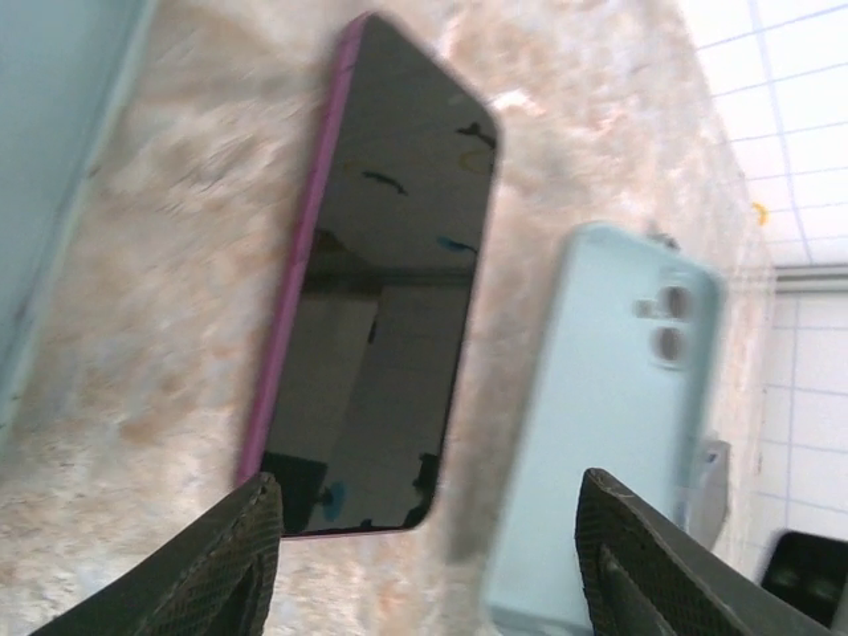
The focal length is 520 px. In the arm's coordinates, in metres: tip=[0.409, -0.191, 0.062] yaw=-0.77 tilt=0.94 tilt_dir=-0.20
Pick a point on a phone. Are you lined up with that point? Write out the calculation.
Phone: pixel (351, 410)
Going straight down, the gripper lands at: (278, 451)
Gap right in the picture ≈ 0.023 m
Gap up in the picture ≈ 0.007 m
Picture right, in the arm's axes = (cos(yaw), sin(yaw)) = (cos(-0.77), sin(-0.77)) = (0.718, -0.696)
Picture up, in the arm's axes = (-sin(yaw), cos(yaw)) = (0.696, 0.718)
Move = gap right × picture right + gap up × picture up = 0.023 × (0.718, -0.696) + 0.007 × (0.696, 0.718) = (0.021, -0.011) m
Target = tip + move = (0.409, -0.191) + (0.021, -0.011) = (0.430, -0.202) m
Length of the move = √(0.021² + (-0.011)²) = 0.024 m
Lined up (within 0.02 m)? 0.024 ≥ 0.02, so no
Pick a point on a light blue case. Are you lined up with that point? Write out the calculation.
Light blue case: pixel (623, 383)
Going straight down, the gripper lands at: (278, 451)
Gap right in the picture ≈ 0.124 m
Gap up in the picture ≈ 0.006 m
Picture right, in the arm's axes = (cos(yaw), sin(yaw)) = (cos(-0.77), sin(-0.77)) = (0.718, -0.696)
Picture up, in the arm's axes = (-sin(yaw), cos(yaw)) = (0.696, 0.718)
Move = gap right × picture right + gap up × picture up = 0.124 × (0.718, -0.696) + 0.006 × (0.696, 0.718) = (0.093, -0.082) m
Target = tip + move = (0.409, -0.191) + (0.093, -0.082) = (0.502, -0.273) m
Length of the move = √(0.093² + (-0.082)²) = 0.124 m
Lined up (within 0.02 m)? 0.124 ≥ 0.02, so no
